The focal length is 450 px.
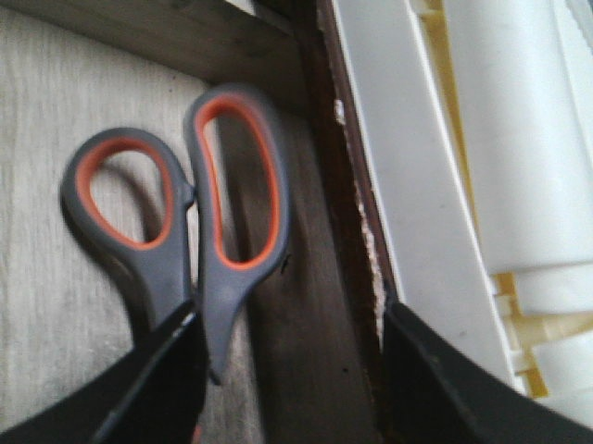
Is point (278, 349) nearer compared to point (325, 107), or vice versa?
point (325, 107)

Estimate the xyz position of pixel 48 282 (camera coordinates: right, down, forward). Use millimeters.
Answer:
(-80, 22, 145)

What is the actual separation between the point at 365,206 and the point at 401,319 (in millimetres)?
39

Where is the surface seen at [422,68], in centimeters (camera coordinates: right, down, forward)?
(3.5, -4.1, 13.0)

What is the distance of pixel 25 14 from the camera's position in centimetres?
16.7

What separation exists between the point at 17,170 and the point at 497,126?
0.488 ft

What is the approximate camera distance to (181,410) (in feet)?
0.275

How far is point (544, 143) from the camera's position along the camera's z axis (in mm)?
125

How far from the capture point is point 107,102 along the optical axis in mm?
180

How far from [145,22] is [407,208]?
12.7 cm

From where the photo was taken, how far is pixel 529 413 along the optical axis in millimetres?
68

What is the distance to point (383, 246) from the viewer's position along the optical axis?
5.02 inches

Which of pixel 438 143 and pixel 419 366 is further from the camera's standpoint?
pixel 438 143

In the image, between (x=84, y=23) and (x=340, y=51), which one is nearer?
(x=340, y=51)

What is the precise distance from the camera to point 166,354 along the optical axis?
88 millimetres

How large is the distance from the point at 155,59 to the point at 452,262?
0.502 ft

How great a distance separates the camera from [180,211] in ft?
0.502
